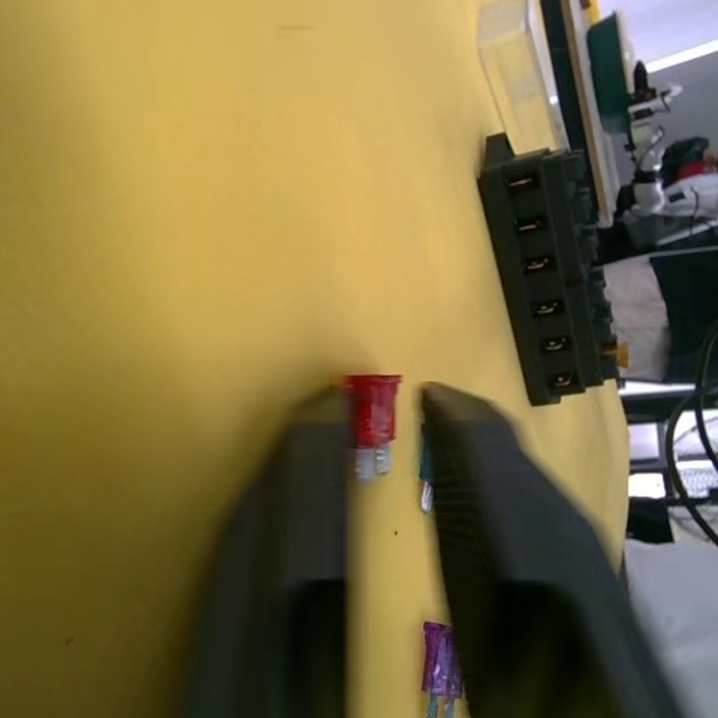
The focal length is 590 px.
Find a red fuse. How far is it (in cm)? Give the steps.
Position in the image: (370, 406)
Edges: (373, 374), (373, 476)
Size in the image = 476 - 374 = 102 px
Physical size ≈ 1.8 cm
Depth = focal length * physical size / size in the image = 590 * 1.8 / 102 = 10.4 cm
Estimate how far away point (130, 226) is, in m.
0.065
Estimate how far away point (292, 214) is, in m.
0.094
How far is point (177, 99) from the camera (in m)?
0.075
